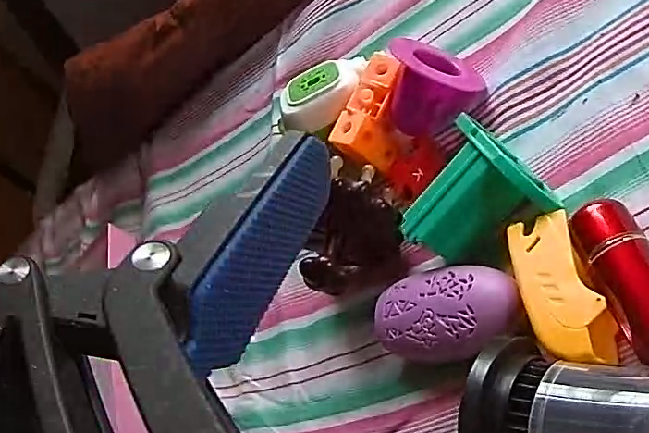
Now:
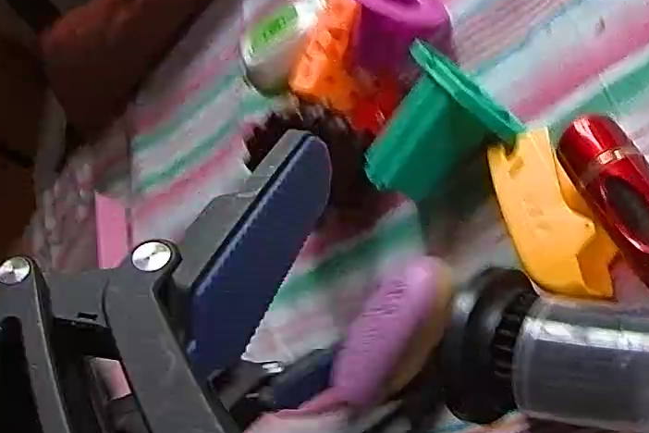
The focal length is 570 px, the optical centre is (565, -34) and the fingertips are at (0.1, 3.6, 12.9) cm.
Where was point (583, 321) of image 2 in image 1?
[593, 383]
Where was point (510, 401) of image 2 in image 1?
out of view
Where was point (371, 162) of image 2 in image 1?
[407, 219]
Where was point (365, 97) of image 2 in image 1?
[403, 156]
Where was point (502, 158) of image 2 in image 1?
[520, 234]
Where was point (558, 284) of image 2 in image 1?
[569, 352]
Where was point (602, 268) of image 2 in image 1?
[609, 339]
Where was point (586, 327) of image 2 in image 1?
[596, 389]
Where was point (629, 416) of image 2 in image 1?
out of view
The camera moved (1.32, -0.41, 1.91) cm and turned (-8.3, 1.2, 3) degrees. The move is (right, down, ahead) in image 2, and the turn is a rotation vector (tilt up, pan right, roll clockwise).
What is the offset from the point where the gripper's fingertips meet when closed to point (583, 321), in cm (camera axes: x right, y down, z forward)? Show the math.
In image 1: (593, 383)
Lens distortion: too large to triangulate
Estimated depth: about 14.3 cm
Right of the camera: about 0.5 cm
Down from the camera: about 10.3 cm
Offset = (right, down, depth) - fingertips = (0.5, 10.3, 14.3) - (0.1, 3.6, 12.9) = (0.4, 6.7, 1.4) cm
Between the fingers? no
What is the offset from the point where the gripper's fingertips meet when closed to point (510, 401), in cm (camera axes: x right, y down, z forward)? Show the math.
In image 1: out of view, so can't triangulate
Estimated depth: about 13.6 cm
Right of the camera: about -1.7 cm
Down from the camera: about 13.2 cm
Offset = (right, down, depth) - fingertips = (-1.7, 13.2, 13.6) - (0.1, 3.6, 12.9) = (-1.8, 9.6, 0.7) cm
Between the fingers? no
